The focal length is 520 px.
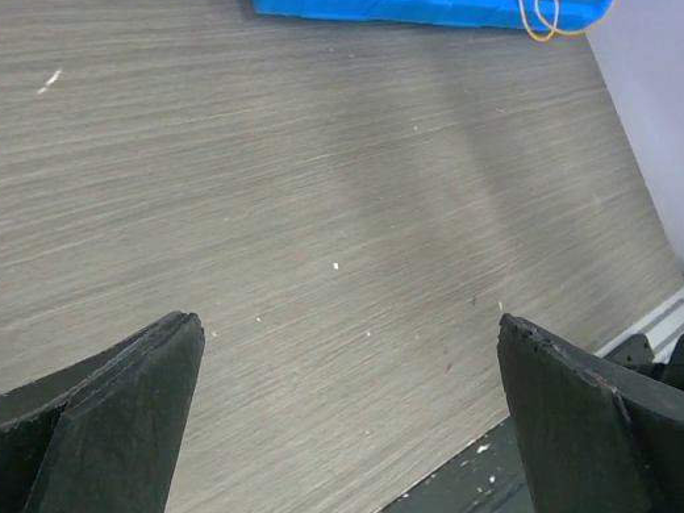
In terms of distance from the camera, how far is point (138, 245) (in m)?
0.35

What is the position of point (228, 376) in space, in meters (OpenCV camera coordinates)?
(-0.079, 0.084, 0.362)

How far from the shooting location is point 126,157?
363 millimetres

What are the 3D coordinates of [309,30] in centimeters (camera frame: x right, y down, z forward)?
(-2.9, -20.3, 46.7)

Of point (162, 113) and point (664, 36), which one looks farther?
point (664, 36)

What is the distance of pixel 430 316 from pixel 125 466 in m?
0.38

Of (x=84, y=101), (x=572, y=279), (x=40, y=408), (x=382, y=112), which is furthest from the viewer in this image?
(x=572, y=279)

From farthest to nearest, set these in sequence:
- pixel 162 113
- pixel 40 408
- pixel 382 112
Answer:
1. pixel 382 112
2. pixel 162 113
3. pixel 40 408

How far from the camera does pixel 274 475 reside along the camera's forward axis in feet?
1.19

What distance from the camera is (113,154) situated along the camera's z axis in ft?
1.18

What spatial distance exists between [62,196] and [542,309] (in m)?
0.45

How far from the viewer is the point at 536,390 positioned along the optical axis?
0.12m

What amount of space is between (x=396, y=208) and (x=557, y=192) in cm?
23.7

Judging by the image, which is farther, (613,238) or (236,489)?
(613,238)

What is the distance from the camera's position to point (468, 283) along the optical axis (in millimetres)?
491

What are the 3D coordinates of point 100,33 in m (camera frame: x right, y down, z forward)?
(-0.172, -0.159, 0.374)

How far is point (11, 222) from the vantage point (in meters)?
0.32

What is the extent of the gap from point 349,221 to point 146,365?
0.34m

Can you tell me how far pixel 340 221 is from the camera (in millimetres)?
436

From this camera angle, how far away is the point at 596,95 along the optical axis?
683 mm

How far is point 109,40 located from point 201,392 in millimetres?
259

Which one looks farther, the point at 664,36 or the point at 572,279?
the point at 664,36

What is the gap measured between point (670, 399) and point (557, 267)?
51.1 centimetres
